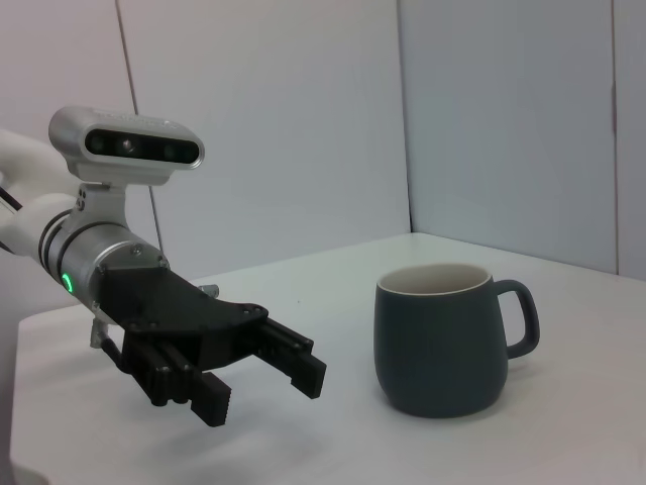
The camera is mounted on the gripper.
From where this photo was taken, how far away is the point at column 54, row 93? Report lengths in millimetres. 734 millimetres.
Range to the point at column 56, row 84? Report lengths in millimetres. 733 millimetres.
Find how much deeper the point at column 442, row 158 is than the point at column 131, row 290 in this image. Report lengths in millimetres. 530 millimetres.
